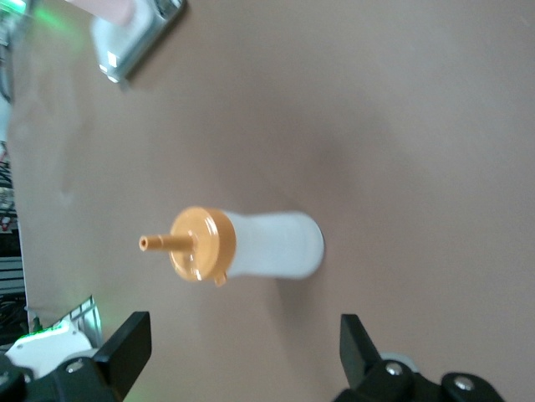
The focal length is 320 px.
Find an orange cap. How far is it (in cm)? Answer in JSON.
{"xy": [199, 244], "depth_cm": 22.6}
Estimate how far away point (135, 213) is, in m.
0.54
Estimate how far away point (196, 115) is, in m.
0.48
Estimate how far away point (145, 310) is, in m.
0.50
